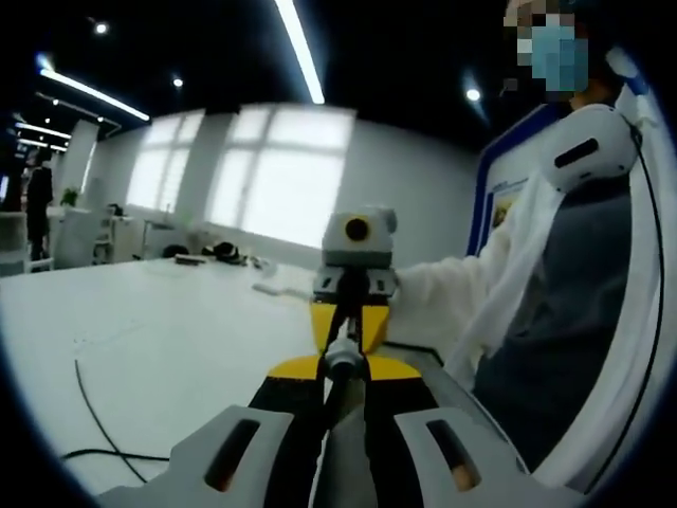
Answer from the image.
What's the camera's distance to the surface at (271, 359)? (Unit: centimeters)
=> 54
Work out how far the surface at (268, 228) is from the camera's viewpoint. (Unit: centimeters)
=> 246
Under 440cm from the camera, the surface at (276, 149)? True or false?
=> true
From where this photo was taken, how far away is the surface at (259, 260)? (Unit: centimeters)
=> 160
